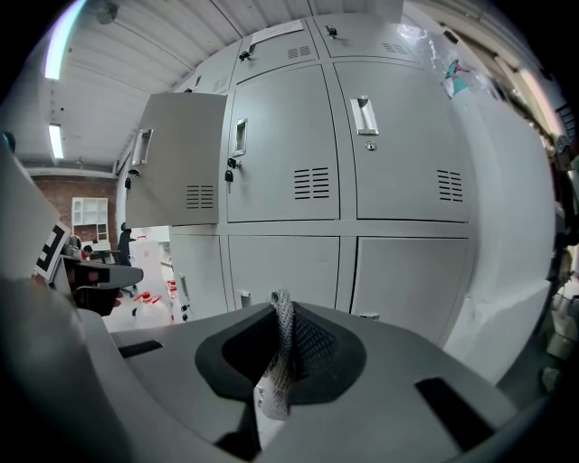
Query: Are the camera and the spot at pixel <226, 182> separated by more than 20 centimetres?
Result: Yes
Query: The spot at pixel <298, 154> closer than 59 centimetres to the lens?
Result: Yes
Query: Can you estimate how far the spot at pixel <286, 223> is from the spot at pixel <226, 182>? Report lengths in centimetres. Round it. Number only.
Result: 19
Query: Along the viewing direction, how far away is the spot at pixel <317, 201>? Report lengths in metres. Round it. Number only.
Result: 0.26
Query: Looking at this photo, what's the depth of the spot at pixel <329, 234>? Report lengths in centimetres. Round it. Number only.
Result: 25
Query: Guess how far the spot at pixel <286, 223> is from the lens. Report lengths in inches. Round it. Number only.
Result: 11
